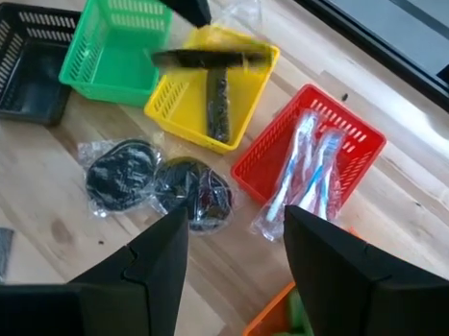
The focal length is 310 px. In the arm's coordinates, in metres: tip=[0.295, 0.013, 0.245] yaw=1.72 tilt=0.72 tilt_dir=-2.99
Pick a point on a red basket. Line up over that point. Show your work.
Red basket: at (255, 177)
Where the gripper would land: (221, 261)
Error right in the image ≈ 0.043 m
Error up in the image ≈ 0.099 m
Image right, in the arm's axes = (cos(yaw), sin(yaw)) = (cos(1.72), sin(1.72)) = (-0.149, 0.989)
Image up, in the arm's axes = (-sin(yaw), cos(yaw)) = (-0.989, -0.149)
Move = error right * image right + error up * image up = 0.043 * (-0.149, 0.989) + 0.099 * (-0.989, -0.149) = (-0.104, 0.028) m
Target = tip + move = (0.295, 0.013) + (-0.104, 0.028) = (0.191, 0.041) m
Length of the move = sqrt((-0.104)^2 + 0.028^2) = 0.108 m
Lined up before moving (within 0.02 m)? 0.108 >= 0.02, so no
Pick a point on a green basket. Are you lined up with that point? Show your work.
Green basket: at (110, 71)
Where the gripper would land: (221, 261)
Error right in the image ≈ -0.150 m
Error up in the image ≈ 0.250 m
Image right, in the arm's axes = (cos(yaw), sin(yaw)) = (cos(1.72), sin(1.72)) = (-0.149, 0.989)
Image up, in the arm's axes = (-sin(yaw), cos(yaw)) = (-0.989, -0.149)
Move = error right * image right + error up * image up = -0.150 * (-0.149, 0.989) + 0.250 * (-0.989, -0.149) = (-0.225, -0.186) m
Target = tip + move = (0.295, 0.013) + (-0.225, -0.186) = (0.070, -0.173) m
Length of the move = sqrt((-0.225)^2 + (-0.186)^2) = 0.292 m
Lined up (within 0.02 m)? 0.292 >= 0.02, so no
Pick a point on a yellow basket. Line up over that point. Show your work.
Yellow basket: at (176, 108)
Where the gripper would land: (221, 261)
Error right in the image ≈ -0.057 m
Error up in the image ≈ 0.193 m
Image right, in the arm's axes = (cos(yaw), sin(yaw)) = (cos(1.72), sin(1.72)) = (-0.149, 0.989)
Image up, in the arm's axes = (-sin(yaw), cos(yaw)) = (-0.989, -0.149)
Move = error right * image right + error up * image up = -0.057 * (-0.149, 0.989) + 0.193 * (-0.989, -0.149) = (-0.182, -0.085) m
Target = tip + move = (0.295, 0.013) + (-0.182, -0.085) = (0.113, -0.072) m
Length of the move = sqrt((-0.182)^2 + (-0.085)^2) = 0.201 m
Lined up before moving (within 0.02 m)? 0.201 >= 0.02, so no
